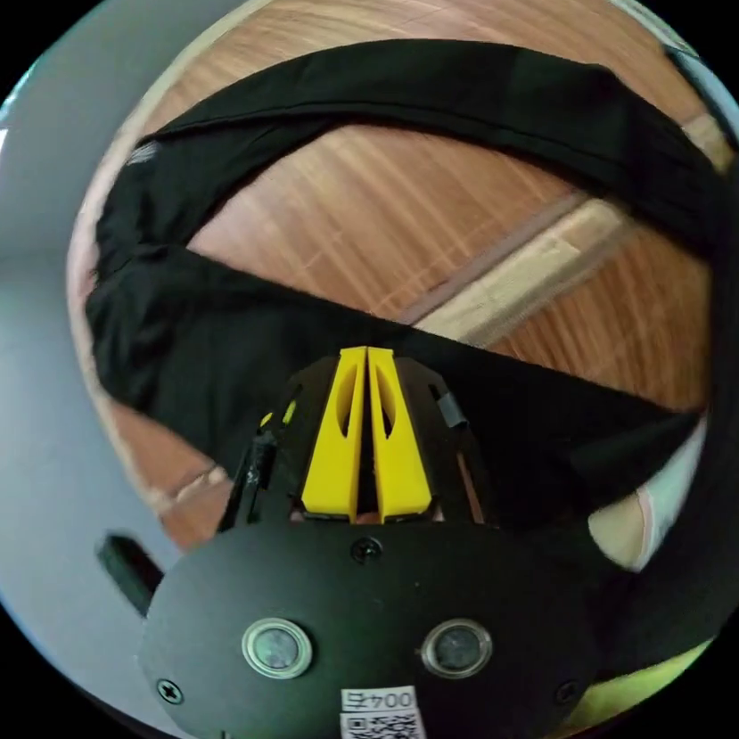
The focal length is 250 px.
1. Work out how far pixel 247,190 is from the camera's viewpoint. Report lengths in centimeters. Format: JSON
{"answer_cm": 20.2}
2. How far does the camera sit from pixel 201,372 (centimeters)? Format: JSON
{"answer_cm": 26.5}
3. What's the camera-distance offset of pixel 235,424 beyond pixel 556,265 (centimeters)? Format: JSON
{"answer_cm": 11.5}
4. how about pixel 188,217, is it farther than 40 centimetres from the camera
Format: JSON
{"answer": false}
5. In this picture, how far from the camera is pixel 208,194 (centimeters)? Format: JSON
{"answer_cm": 21.0}
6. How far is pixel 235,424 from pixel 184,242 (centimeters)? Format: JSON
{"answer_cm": 23.3}
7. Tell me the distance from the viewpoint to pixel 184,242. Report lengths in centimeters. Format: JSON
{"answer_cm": 23.4}
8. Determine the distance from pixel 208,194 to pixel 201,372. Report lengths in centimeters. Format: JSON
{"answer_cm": 21.1}
